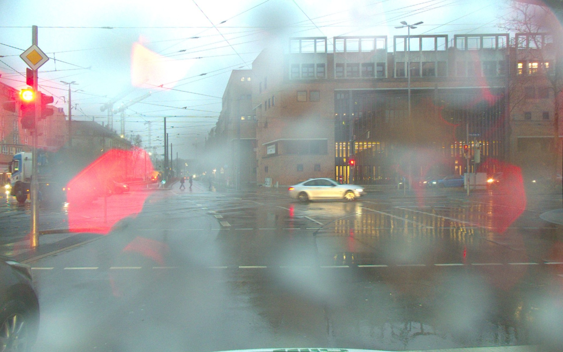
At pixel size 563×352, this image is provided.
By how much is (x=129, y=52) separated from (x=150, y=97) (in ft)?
3.49

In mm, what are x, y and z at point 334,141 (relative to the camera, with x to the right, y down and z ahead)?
(6807, -4264, 66608)

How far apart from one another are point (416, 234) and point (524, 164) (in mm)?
32506

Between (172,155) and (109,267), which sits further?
(172,155)

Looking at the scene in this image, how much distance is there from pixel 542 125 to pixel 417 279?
37.0 meters

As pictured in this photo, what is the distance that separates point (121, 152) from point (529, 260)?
353 inches

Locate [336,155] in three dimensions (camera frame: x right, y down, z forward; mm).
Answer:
(7132, -2396, 67031)

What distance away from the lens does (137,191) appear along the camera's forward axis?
183 ft

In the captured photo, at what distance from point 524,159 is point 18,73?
6750 cm

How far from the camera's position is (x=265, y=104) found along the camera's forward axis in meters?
76.2

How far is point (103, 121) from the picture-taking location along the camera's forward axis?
35.7ft

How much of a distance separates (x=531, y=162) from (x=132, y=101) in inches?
2606

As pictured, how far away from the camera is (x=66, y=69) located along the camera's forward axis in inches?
414

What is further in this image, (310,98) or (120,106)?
(310,98)

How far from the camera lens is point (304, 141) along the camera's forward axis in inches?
2721

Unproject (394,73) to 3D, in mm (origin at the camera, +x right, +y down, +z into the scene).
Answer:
(15203, -13329, 66503)

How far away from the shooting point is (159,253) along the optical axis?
9363mm

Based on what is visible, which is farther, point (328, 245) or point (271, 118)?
point (271, 118)

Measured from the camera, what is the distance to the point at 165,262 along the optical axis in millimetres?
8126

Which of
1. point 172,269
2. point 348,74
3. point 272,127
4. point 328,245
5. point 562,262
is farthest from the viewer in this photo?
point 272,127

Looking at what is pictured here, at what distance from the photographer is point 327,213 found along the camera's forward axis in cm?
2797

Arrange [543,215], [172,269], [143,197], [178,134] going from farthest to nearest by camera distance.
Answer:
[143,197] > [178,134] > [543,215] > [172,269]

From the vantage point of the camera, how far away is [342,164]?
6647 cm
